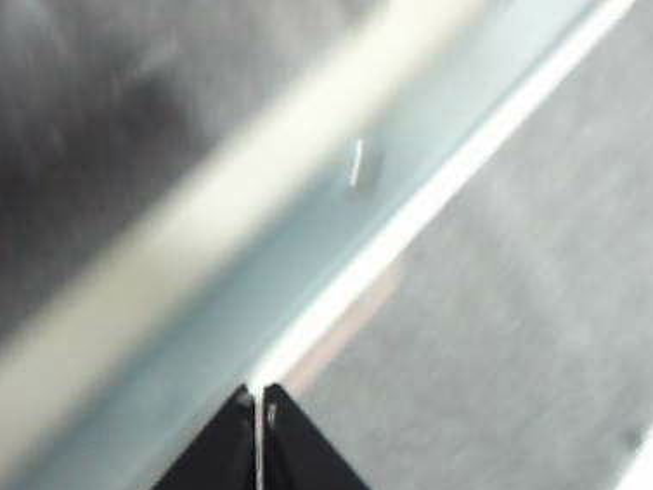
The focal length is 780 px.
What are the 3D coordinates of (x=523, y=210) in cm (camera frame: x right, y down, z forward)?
(7.8, -1.4, 32.1)

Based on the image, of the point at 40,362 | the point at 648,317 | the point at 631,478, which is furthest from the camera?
the point at 648,317

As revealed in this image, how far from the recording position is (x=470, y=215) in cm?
31.1

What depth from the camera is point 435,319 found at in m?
0.30

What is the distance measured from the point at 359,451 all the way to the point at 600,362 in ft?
0.35

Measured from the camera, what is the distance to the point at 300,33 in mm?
296

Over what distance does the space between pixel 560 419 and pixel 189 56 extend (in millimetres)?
195

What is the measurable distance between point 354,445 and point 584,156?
0.16 metres

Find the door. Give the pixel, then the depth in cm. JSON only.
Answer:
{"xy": [42, 186], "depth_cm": 25.1}

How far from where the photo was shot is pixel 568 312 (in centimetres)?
32.1

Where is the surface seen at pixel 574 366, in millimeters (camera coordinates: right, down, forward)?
(96, 47, 318)

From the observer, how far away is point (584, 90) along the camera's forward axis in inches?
13.48

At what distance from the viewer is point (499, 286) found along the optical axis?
31.1 cm

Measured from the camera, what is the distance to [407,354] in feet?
0.96

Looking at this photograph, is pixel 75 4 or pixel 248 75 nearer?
pixel 75 4

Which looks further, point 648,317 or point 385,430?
point 648,317

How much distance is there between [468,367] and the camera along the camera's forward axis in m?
0.30

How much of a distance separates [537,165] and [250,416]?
0.811 feet
